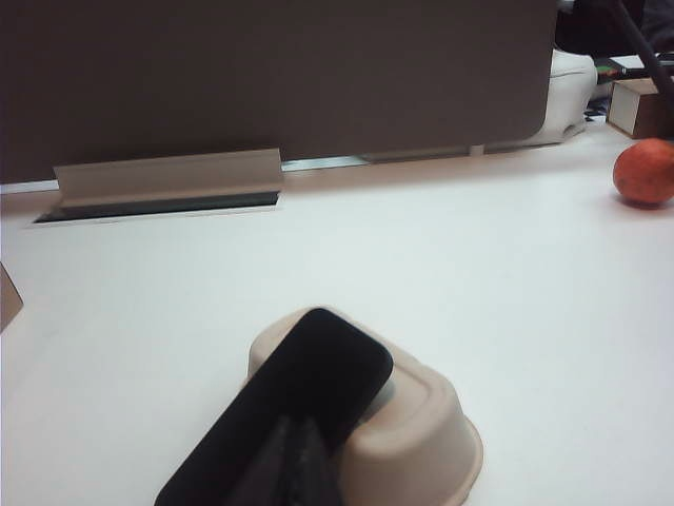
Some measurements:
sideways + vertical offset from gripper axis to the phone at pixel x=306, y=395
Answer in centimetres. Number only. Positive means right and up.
[-1.6, -14.5]
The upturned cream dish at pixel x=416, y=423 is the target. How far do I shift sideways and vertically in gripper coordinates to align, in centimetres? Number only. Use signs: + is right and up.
[+4.9, -14.9]
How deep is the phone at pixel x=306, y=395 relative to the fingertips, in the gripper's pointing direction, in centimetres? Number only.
14.0
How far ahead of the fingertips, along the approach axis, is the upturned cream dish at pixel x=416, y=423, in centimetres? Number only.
12.5
